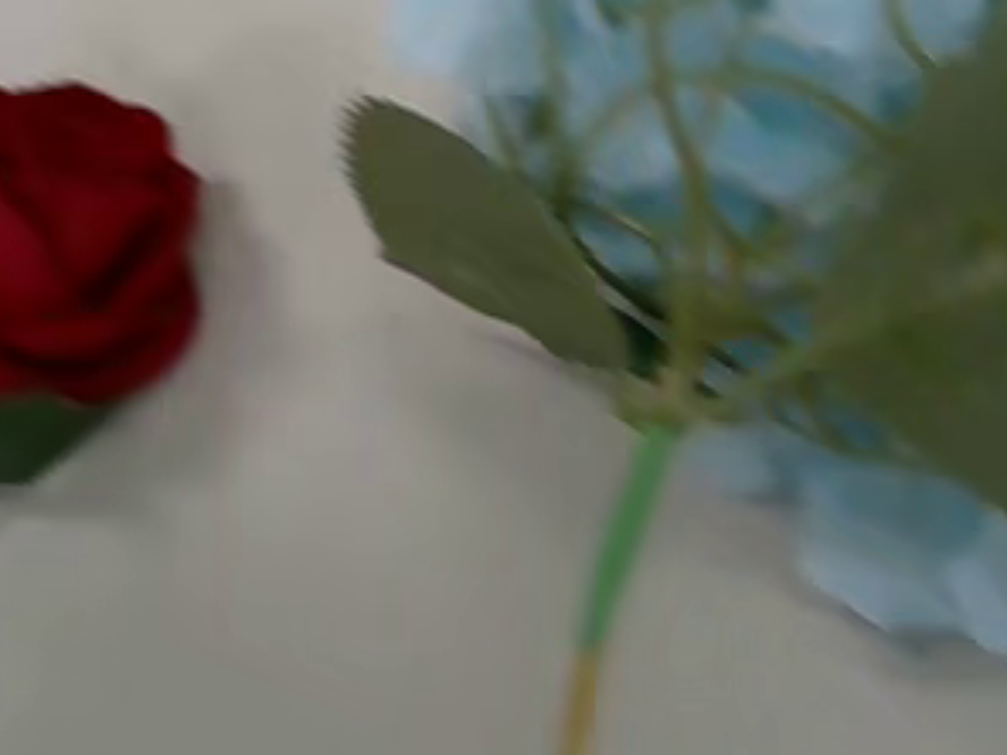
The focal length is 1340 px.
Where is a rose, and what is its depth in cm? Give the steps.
Position in the image: (69, 236)
Endpoints: (39, 90), (39, 392)
Span in pixels = 392 - 90 = 302 px
Real span ≈ 8.0 cm
Distance from the camera = focal length * real span / span in pixels = 1340 * 8.0 / 302 = 35.5 cm
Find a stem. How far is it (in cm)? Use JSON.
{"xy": [648, 464], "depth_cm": 25.9}
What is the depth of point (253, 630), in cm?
32.5
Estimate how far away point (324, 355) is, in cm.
33.2
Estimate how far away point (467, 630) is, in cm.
28.5
